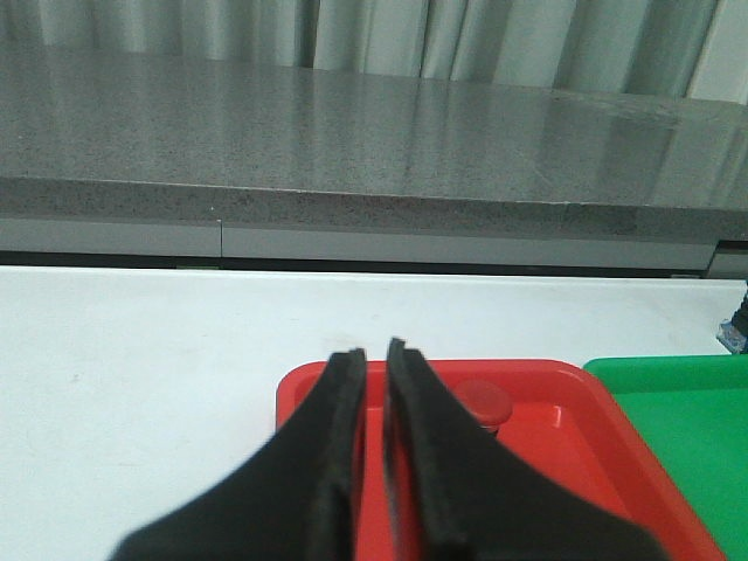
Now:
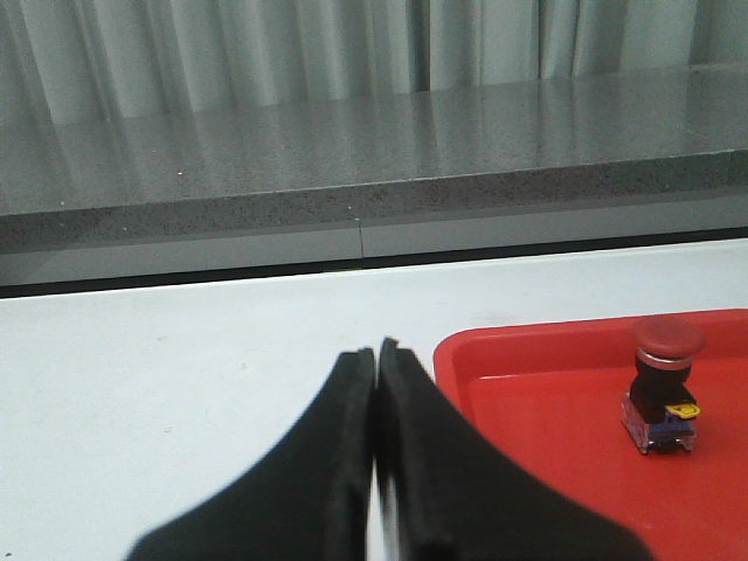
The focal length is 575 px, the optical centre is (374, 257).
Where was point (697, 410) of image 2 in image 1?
hidden
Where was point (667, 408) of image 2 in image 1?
hidden
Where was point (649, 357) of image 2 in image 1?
hidden
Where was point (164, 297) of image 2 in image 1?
out of view
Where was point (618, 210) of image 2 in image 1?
[467, 243]
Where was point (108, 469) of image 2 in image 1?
out of view
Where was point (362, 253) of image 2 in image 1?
[220, 252]
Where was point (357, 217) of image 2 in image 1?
[218, 219]
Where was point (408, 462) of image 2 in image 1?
on the gripper
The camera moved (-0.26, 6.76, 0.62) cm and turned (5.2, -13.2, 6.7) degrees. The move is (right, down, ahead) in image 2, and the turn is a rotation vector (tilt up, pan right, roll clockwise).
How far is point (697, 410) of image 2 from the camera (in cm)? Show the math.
Same point in image 1: hidden, so can't triangulate
Depth by eye: about 33.0 cm
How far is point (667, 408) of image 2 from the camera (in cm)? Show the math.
Same point in image 1: hidden, so can't triangulate
Depth by eye: about 33.3 cm
